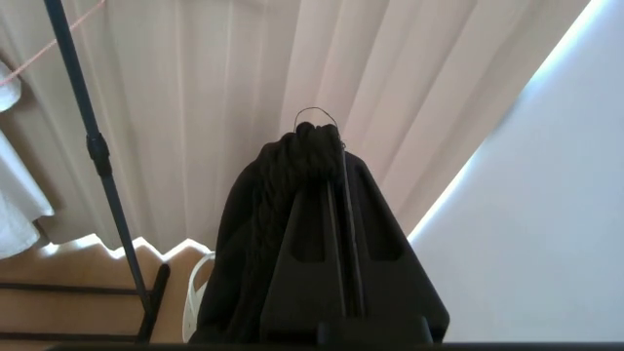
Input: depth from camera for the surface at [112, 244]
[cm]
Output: approx. 125.0 centimetres
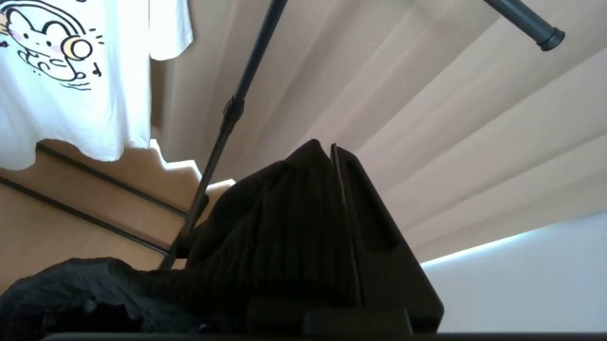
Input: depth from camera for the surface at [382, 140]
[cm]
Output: approx. 90.4 centimetres
